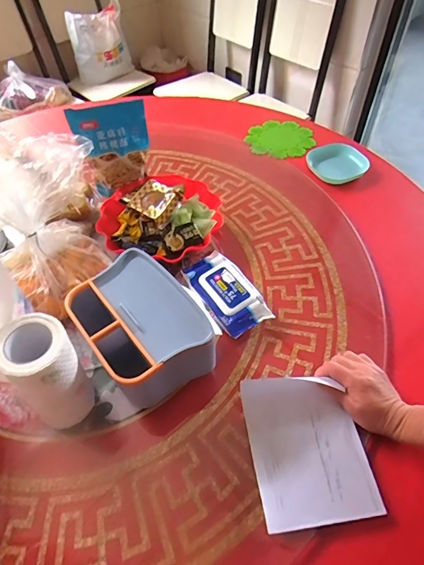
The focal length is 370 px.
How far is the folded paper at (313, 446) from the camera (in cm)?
48.0
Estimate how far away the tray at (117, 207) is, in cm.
71.8
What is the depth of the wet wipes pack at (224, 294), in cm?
63.1
